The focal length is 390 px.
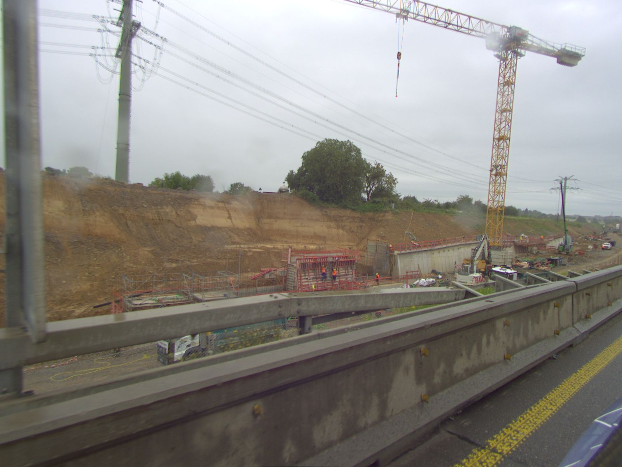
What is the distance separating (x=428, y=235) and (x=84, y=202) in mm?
57155

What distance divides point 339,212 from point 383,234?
15.5 m

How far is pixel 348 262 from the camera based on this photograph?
51430 millimetres

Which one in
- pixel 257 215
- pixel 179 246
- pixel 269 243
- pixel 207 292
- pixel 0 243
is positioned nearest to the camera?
pixel 207 292

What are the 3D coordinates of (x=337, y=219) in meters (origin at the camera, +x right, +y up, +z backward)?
(5.28, 2.71, -77.71)

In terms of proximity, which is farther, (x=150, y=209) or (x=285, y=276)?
(x=150, y=209)

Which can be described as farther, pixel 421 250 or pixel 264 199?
pixel 264 199

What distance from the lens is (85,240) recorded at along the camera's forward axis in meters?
45.8

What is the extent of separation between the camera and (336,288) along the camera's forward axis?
155ft

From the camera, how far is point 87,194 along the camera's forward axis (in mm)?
52573

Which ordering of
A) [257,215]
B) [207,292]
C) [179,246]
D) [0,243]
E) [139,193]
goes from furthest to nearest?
[257,215]
[139,193]
[179,246]
[0,243]
[207,292]

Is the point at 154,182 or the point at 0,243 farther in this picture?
the point at 154,182

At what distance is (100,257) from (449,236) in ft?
200

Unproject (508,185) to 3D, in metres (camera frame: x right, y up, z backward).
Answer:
(28.47, 6.64, -56.66)

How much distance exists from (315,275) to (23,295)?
3064 centimetres

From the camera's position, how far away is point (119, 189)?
59.4m

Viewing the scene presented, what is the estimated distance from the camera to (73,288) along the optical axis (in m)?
40.2

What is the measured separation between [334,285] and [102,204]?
3355 cm

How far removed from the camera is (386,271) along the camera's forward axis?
61.3 meters

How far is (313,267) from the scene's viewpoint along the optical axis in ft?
156

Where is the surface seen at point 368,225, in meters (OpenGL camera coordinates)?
(11.18, 1.41, -75.92)

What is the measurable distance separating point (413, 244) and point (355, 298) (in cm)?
2574

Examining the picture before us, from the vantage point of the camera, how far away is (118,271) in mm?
44732
